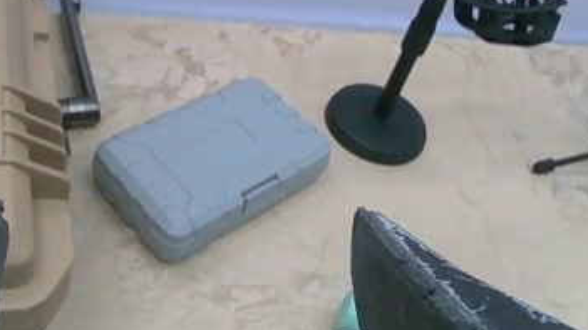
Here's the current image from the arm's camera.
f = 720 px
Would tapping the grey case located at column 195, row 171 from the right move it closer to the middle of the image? no
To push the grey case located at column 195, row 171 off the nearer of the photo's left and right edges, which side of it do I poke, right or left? right
